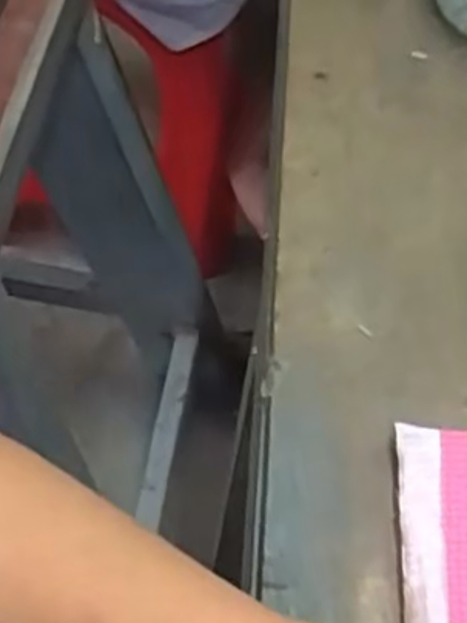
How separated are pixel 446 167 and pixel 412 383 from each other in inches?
5.33

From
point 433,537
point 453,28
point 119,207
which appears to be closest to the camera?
point 433,537

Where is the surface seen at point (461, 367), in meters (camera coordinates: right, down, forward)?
(0.111, 0.027, 0.432)

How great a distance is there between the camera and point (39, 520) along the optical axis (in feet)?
0.99

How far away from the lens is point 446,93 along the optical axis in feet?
1.75

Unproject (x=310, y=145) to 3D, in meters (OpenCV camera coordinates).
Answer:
(0.042, -0.089, 0.497)

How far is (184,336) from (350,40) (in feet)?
1.82

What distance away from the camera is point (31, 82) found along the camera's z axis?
1.889 feet

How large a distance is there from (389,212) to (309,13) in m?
0.15

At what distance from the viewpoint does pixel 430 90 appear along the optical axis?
0.53 m

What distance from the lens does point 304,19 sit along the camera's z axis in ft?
1.80

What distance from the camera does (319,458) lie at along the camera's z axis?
0.40m

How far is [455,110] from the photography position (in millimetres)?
524

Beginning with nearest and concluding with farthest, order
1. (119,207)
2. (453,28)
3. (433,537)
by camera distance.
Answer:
(433,537)
(453,28)
(119,207)

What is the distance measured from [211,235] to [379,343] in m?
0.87

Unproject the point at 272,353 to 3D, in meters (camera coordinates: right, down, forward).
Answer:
(0.018, 0.020, 0.426)

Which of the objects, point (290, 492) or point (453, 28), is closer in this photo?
point (290, 492)

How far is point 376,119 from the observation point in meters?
0.52

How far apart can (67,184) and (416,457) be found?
0.63m

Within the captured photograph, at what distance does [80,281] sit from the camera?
1077 mm

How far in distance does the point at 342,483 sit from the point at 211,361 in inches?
34.56

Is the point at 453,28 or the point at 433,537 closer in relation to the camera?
the point at 433,537

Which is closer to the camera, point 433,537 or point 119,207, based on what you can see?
point 433,537
